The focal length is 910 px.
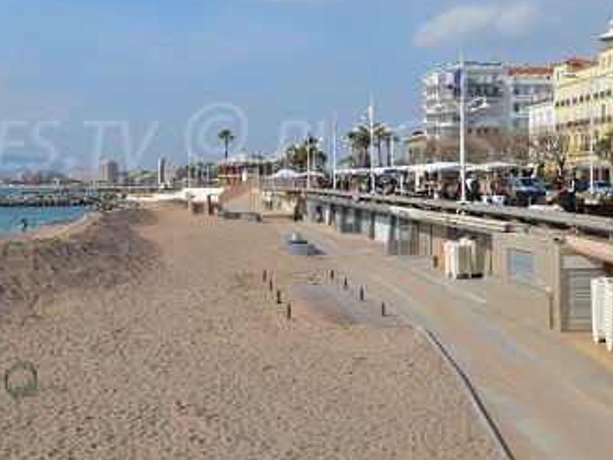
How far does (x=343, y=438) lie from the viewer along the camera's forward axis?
10816mm

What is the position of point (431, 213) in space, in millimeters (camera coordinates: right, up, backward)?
(3873, 530, -28522)

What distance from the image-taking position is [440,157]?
78983 mm

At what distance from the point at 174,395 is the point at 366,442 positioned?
3.49 meters

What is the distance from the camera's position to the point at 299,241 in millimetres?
35474

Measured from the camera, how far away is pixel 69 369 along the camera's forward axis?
14.9 meters

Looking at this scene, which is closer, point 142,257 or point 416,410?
point 416,410

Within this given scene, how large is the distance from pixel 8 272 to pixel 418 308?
42.0 feet

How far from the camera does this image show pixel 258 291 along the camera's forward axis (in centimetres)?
2457

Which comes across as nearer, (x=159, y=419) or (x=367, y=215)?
(x=159, y=419)

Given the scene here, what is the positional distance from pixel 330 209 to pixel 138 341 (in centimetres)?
3624

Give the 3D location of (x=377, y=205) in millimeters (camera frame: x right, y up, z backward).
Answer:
(2907, 1006, -37682)

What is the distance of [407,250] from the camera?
32.8 metres

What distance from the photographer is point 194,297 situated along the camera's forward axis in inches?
947

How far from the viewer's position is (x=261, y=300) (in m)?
22.7

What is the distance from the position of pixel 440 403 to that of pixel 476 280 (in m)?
12.1

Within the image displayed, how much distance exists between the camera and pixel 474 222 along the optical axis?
23041mm

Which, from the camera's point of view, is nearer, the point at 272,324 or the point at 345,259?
the point at 272,324

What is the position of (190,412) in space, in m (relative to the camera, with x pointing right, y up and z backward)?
(-1.51, -2.38, -12.02)

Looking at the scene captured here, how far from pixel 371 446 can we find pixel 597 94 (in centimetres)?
6529

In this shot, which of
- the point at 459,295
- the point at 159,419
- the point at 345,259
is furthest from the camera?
the point at 345,259

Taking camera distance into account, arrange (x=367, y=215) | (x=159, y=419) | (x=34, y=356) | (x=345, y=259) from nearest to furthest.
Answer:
(x=159, y=419) → (x=34, y=356) → (x=345, y=259) → (x=367, y=215)

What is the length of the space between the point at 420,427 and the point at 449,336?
5655 millimetres
